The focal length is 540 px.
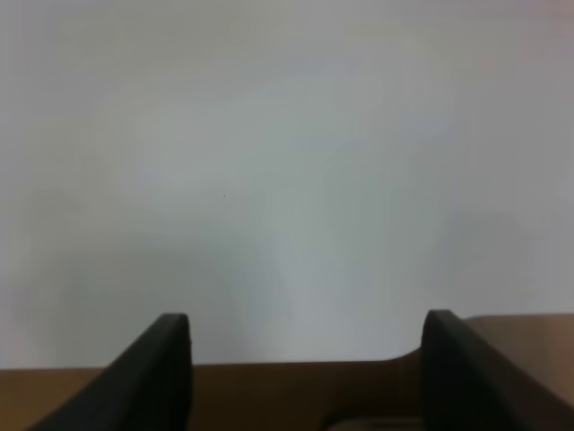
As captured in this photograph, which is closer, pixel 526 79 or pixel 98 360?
pixel 98 360

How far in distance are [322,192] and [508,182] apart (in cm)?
11.7

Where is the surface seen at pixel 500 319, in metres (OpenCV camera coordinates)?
(0.128, 0.064, 0.330)

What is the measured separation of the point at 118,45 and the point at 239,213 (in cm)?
13.4

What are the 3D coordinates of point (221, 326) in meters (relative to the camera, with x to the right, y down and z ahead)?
(-0.038, 0.067, 0.323)

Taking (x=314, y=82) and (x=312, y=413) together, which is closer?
(x=312, y=413)

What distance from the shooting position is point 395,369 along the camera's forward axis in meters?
0.32

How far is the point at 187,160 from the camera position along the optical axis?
340mm

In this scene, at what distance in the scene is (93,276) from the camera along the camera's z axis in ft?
1.07

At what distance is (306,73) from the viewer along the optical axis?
353 millimetres

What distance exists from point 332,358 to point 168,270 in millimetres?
110

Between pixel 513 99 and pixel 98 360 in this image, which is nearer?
pixel 98 360

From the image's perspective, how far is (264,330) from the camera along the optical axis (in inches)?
12.73

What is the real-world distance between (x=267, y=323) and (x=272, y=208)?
69mm

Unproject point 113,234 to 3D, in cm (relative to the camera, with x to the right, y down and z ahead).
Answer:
(-10.4, 1.3, 33.0)

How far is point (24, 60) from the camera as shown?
1.143 ft

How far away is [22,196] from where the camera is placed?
33.3 centimetres

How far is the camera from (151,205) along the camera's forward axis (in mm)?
334

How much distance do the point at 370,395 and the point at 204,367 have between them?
98 millimetres

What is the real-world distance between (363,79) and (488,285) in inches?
5.93

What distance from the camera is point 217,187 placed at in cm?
33.8
